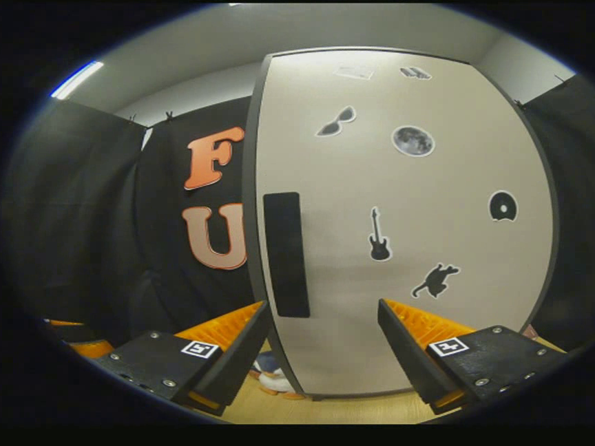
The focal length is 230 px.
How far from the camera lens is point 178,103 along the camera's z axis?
116.3 centimetres

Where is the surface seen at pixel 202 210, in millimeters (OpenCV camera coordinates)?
(-461, -63, 979)

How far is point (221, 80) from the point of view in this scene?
1.147 meters

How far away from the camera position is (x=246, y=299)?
99.7 centimetres

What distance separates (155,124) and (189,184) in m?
0.599

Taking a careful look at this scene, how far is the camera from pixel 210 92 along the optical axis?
44.85 inches

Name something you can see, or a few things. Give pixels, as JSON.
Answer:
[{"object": "sticker-covered cabinet", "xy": [404, 228]}]

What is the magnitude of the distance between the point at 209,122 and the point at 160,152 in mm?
351

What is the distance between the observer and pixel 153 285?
0.822 m

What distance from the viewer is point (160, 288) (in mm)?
833

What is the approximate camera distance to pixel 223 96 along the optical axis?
112.9cm

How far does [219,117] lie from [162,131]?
0.400 m

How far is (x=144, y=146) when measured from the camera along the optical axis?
3.260 ft

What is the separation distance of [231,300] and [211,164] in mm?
758

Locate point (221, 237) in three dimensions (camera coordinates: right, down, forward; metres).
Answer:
(-0.356, 0.078, 0.974)
